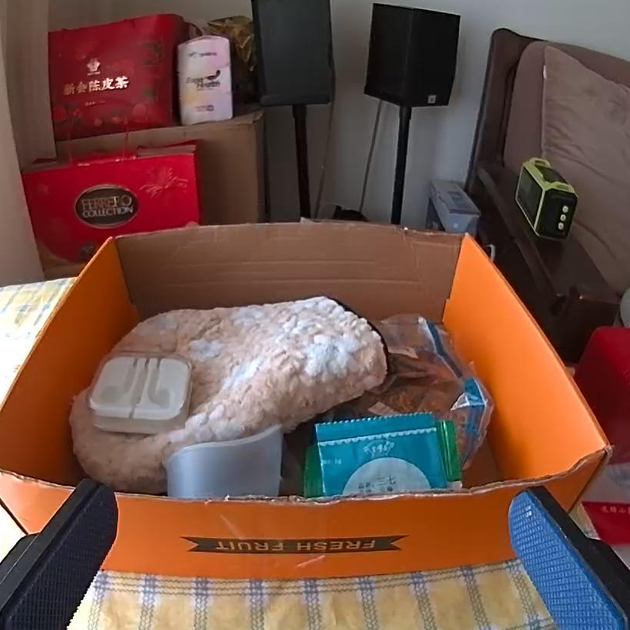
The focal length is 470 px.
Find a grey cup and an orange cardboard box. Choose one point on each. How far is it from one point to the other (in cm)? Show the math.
Grey cup: at (225, 467), depth ≈ 22.3 cm
Orange cardboard box: at (296, 548), depth ≈ 20.3 cm
Gap across the image ≈ 4.9 cm
Depth gap = 22.3 − 20.3 = 2.0 cm
Total distance = √(gap across the image² + depth gap²) = √(4.9² + 2.0²) = 5.3 cm
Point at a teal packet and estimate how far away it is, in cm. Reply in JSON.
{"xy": [380, 460], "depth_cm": 23.4}
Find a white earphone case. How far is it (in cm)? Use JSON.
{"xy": [140, 393], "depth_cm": 27.2}
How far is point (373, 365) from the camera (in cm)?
28.0
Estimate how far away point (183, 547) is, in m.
0.202
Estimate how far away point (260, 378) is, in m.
0.267
